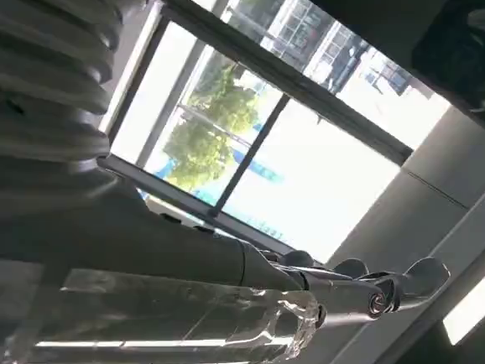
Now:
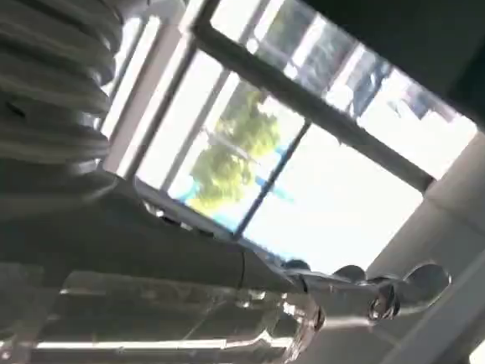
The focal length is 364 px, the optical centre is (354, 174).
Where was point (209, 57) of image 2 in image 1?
[182, 29]
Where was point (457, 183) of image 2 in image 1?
[432, 155]
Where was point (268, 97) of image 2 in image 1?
[245, 71]
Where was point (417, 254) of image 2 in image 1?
[394, 225]
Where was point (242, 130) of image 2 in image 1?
[219, 105]
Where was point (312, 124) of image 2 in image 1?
[291, 99]
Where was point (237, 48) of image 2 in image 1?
[210, 19]
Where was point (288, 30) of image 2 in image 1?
[263, 0]
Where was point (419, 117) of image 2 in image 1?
[399, 92]
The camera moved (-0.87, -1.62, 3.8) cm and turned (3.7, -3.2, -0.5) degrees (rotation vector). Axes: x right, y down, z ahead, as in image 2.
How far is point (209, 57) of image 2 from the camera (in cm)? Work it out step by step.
Same point in image 1: (182, 29)
Lens distortion: small
With the camera's turn undone = (182, 29) rotated by (-3.7, 3.2, 0.5) degrees = (211, 57)
Parallax in x = 211 - 209 = 2 px, too small to triangulate
Estimated depth ≈ 228.0 cm
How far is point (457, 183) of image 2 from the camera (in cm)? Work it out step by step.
Same point in image 1: (432, 155)
Lens distortion: small
With the camera's turn undone = (432, 155) rotated by (-3.7, 3.2, 0.5) degrees = (454, 179)
Parallax in y = 179 - 183 = -4 px, too small to triangulate
Estimated depth ≈ 226.0 cm
